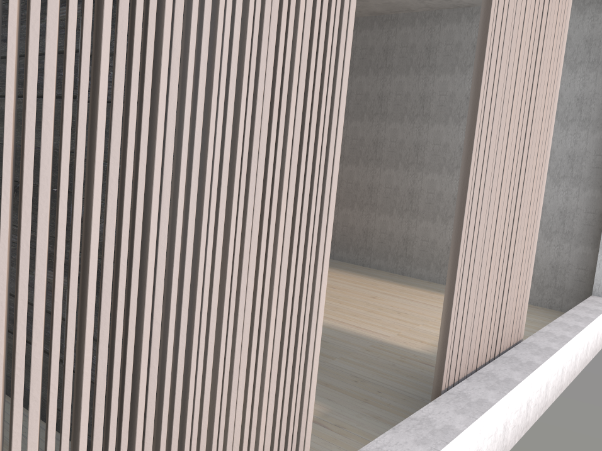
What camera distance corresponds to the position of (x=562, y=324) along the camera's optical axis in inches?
140

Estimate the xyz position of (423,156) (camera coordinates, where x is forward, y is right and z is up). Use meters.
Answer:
(5.81, 1.27, 0.72)

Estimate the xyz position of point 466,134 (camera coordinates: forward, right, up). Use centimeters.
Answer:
(224, 67, 37)

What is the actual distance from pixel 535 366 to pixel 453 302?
0.76 metres

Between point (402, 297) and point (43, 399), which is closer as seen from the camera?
point (43, 399)

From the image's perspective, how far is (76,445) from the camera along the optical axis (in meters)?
0.99

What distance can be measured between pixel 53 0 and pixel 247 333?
0.78 m

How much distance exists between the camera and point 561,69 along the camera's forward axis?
9.85 ft

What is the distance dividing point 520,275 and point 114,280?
2454mm

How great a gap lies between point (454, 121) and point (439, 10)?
115 centimetres

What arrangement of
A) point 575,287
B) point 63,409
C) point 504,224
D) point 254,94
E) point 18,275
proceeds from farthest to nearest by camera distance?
point 575,287 > point 504,224 > point 254,94 > point 63,409 > point 18,275

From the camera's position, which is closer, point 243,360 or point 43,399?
point 243,360

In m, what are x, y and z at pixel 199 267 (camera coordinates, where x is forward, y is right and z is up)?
(1.13, -0.21, -0.09)

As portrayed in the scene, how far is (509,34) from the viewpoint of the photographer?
231cm

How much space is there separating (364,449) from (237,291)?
82 cm

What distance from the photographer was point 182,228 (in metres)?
1.15

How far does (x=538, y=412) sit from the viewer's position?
284 cm

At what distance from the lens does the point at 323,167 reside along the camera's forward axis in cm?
142

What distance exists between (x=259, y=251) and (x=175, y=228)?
0.26 meters

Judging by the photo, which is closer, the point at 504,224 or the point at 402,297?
the point at 504,224

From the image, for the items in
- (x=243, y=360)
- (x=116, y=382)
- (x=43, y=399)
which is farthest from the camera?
(x=43, y=399)

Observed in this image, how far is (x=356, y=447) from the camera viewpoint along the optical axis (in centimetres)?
229

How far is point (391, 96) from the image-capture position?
6006 mm
